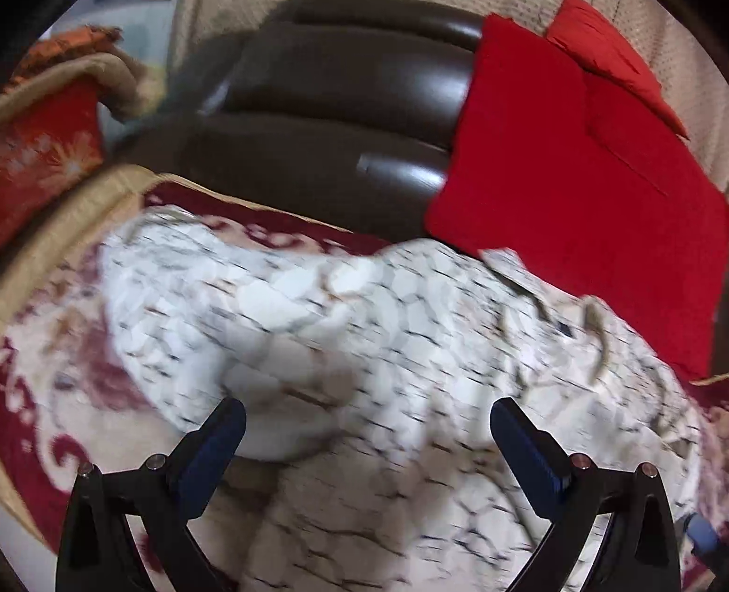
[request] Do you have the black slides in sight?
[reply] No.
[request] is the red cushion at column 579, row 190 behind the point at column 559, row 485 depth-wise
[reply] Yes.
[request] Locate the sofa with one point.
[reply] column 329, row 115
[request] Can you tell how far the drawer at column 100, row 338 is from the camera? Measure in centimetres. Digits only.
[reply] Drawer not found.
